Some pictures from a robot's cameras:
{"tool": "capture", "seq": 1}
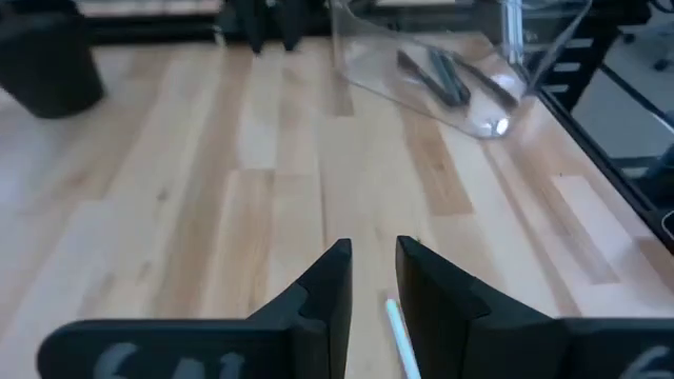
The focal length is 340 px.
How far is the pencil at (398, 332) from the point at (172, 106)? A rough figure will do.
About 0.36m.
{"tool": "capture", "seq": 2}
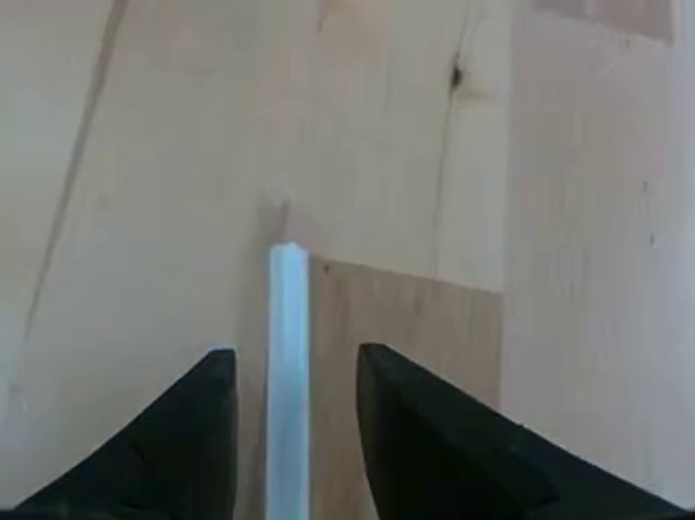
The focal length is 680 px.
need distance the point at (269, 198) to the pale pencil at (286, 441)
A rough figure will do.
About 0.05m.
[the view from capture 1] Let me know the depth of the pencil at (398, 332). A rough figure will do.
About 0.23m.
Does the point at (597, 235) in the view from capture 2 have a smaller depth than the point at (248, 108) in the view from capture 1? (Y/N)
Y.
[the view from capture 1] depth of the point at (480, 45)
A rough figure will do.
About 0.50m.
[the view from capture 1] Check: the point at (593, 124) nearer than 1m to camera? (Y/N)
N.
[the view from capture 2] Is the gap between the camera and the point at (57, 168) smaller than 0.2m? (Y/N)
Y.
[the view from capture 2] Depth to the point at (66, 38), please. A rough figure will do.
About 0.13m.
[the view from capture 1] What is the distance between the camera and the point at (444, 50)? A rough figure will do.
About 0.48m.
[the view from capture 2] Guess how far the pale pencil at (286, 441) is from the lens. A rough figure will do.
About 0.12m.
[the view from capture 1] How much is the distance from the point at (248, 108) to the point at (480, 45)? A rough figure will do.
About 0.35m.
